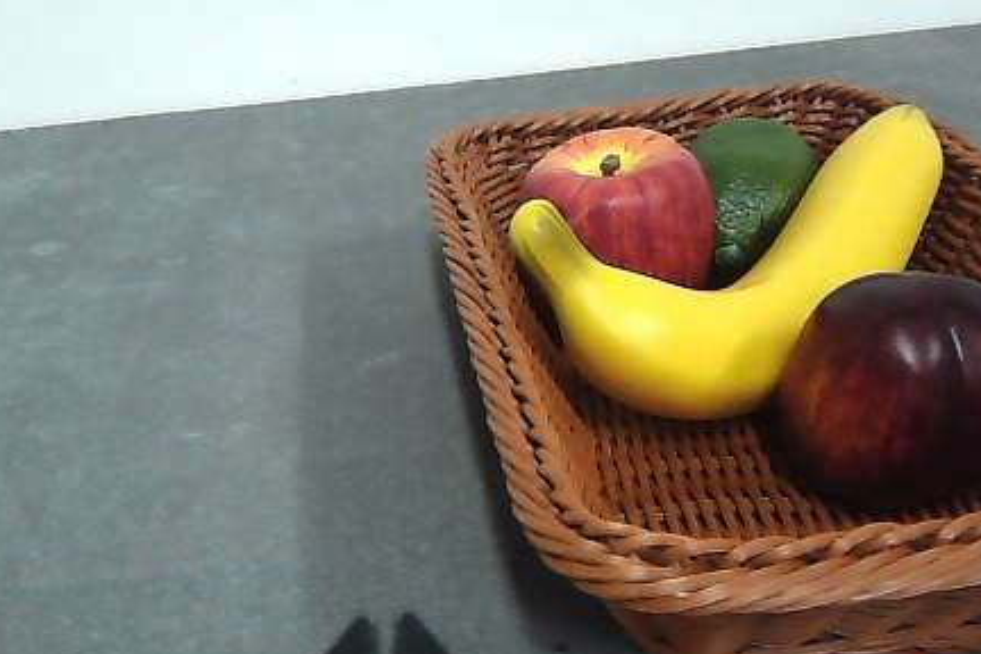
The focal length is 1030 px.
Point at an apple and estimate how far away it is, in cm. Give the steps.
Pixel: (630, 191)
Edges: (531, 169), (715, 220)
Apparent span = √((715 − 531)² + (220 − 169)²) = 191 px
True span ≈ 6.5 cm
Depth = focal length × true span / apparent span = 1030 × 6.5 / 191 = 35.1 cm
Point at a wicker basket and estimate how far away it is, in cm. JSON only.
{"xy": [736, 573], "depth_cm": 20.5}
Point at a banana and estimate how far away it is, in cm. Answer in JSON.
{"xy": [684, 353], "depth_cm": 29.8}
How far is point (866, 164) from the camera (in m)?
0.357
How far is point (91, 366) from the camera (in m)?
0.420
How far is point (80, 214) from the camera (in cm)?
56.3
